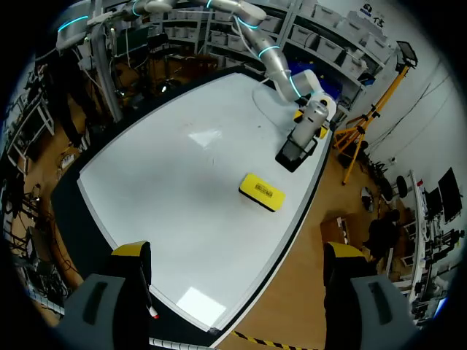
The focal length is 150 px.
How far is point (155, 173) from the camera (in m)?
0.357
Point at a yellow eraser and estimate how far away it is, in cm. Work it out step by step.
Pixel: (253, 187)
Edges: (243, 180), (281, 204)
Size in pixels = sqrt((281 - 243)**2 + (204 - 180)**2) = 45 px
Actual size ~ 11.0 cm
Distance from the camera = focal length * actual size / size in pixels = 150 * 11.0 / 45 = 36.7 cm
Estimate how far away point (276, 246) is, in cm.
33.1
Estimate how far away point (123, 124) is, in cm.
40.8
